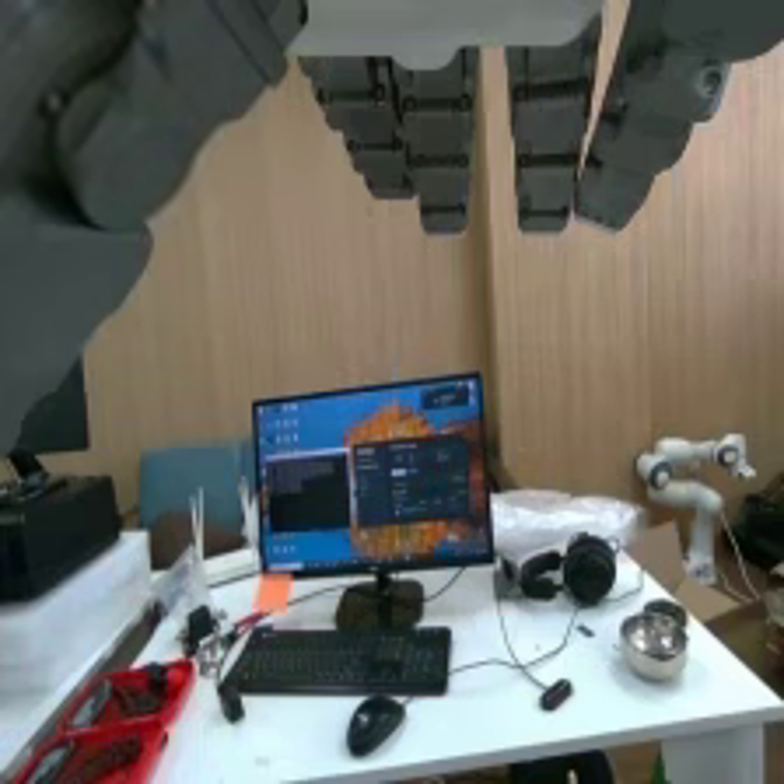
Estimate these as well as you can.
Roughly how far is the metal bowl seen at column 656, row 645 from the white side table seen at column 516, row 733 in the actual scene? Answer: 11.2 in
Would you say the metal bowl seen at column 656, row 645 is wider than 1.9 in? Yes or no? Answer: yes
